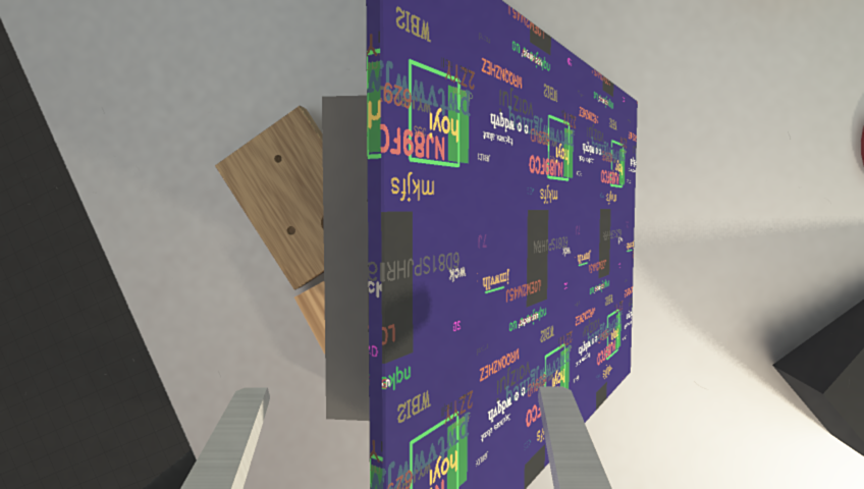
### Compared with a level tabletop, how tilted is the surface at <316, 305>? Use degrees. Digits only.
0

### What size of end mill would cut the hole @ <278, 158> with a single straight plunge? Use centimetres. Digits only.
0.5

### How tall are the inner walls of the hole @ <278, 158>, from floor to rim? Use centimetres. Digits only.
0.8

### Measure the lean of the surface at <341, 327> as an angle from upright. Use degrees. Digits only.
90

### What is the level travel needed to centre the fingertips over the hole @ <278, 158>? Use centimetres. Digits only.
13.4

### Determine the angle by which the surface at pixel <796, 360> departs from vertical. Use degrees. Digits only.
0

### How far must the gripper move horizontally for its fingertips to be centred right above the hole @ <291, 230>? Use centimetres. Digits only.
10.9

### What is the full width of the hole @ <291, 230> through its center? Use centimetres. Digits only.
0.6

